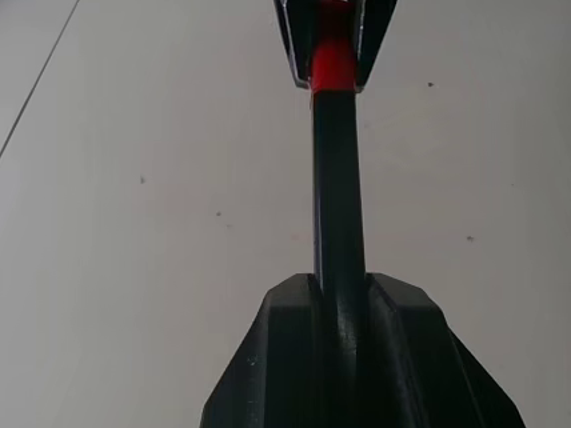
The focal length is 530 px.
additional distance the marker at [335, 195] beyond the point at [468, 396] (cm) ... 3.4
the point at [391, 407] z-depth (cm) ... 6.8
camera-to-point at [320, 290] distance (cm) ... 8.7
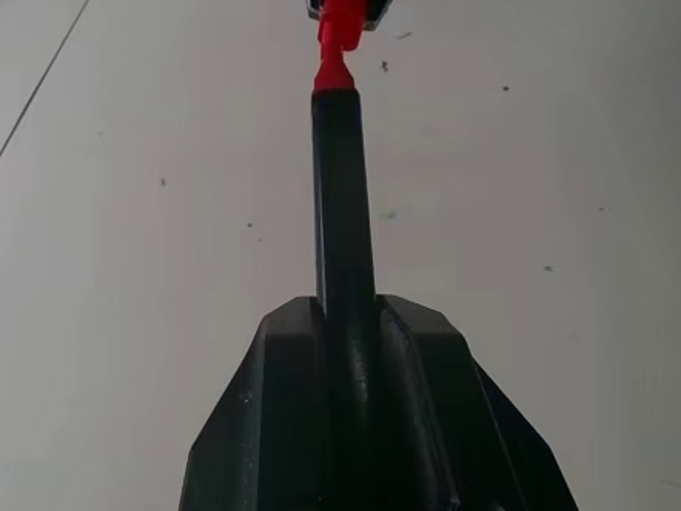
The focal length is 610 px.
the thin black marker at [341, 203] z-depth (cm) ... 9.9
camera-to-point at [324, 374] distance (cm) ... 7.1
